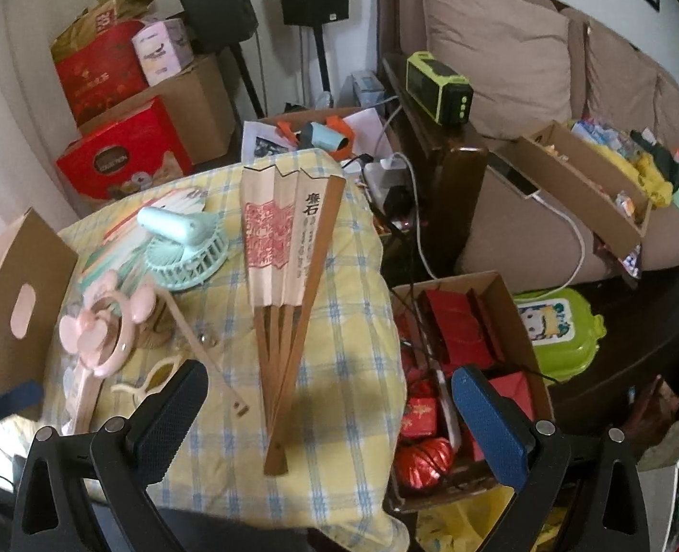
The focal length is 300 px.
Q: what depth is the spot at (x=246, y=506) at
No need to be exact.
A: 14 centimeters
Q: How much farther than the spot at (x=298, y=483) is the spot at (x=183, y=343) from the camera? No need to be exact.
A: 6 centimeters
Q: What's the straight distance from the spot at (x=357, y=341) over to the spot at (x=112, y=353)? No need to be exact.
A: 21 centimeters
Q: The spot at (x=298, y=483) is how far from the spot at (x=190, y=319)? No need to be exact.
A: 16 centimeters
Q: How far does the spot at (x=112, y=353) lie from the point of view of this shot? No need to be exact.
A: 19 centimeters
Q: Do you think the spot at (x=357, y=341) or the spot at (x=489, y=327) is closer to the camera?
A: the spot at (x=357, y=341)
